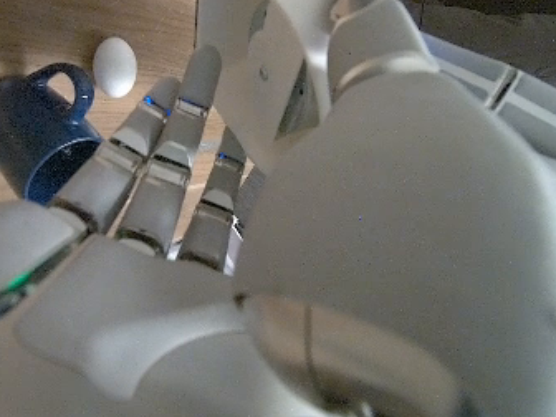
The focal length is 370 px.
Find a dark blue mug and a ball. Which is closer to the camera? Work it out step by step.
Dark blue mug: pixel (42, 138), depth ≈ 28.9 cm
Ball: pixel (115, 55), depth ≈ 37.6 cm
Comparison: 28.9 < 37.6
Closer: dark blue mug
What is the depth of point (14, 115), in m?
0.305
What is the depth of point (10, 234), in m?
0.070
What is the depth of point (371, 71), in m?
0.083
